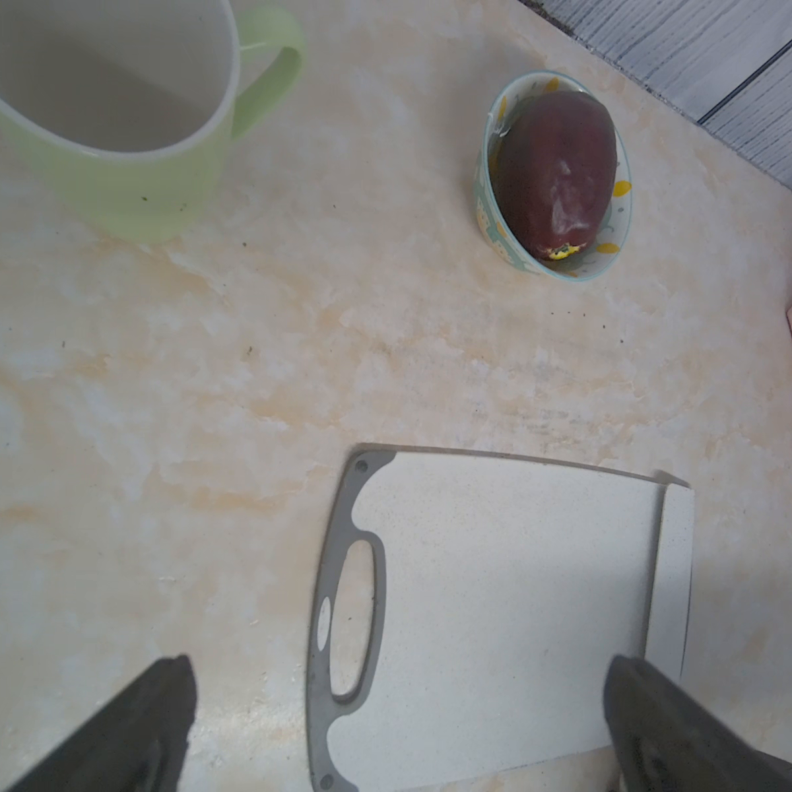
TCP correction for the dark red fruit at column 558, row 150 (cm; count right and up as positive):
10.0, 9.9
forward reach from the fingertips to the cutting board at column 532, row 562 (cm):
18.5
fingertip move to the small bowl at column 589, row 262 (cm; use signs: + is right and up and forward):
13.8, 3.8, 24.2
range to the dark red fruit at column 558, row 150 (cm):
25.2
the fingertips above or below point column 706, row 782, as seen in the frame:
above
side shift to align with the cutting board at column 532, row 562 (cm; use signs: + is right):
11.1
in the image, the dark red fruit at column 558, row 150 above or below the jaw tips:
above
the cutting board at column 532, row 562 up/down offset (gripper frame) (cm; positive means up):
-15.5
